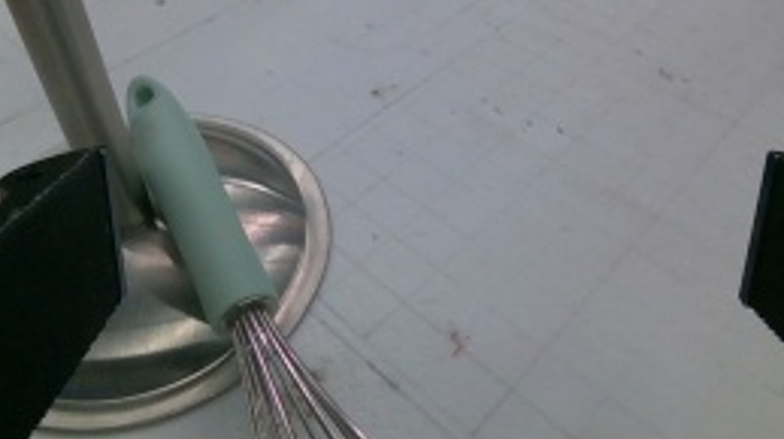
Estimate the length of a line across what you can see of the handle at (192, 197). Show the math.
Physical size ≈ 2.3 cm
Opposite edges: (162, 212), (222, 183)
Size in the image = √((222 - 162)² + (212 - 183)²) = 67 px
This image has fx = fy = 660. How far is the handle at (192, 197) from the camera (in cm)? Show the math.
Depth = focal length · physical size / size in the image = 660 · 2.3 / 67 = 22.7 cm
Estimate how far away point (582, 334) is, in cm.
22.8
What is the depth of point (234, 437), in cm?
20.4
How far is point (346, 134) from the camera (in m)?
0.304
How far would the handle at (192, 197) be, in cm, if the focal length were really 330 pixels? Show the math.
Depth = focal length · physical size / size in the image = 330 · 2.3 / 67 = 11.3 cm
